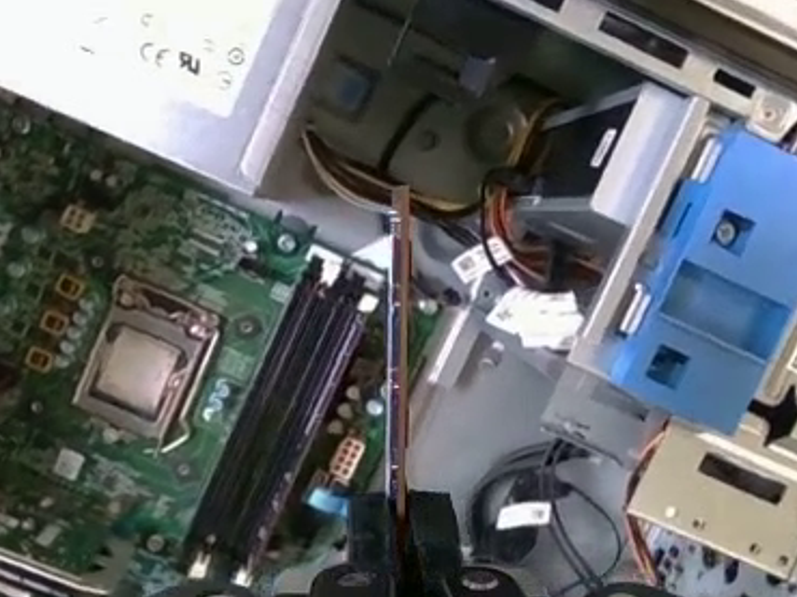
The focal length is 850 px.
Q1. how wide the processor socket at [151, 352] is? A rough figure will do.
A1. Approximately 50 mm

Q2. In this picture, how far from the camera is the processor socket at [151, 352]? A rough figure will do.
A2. Approximately 395 mm

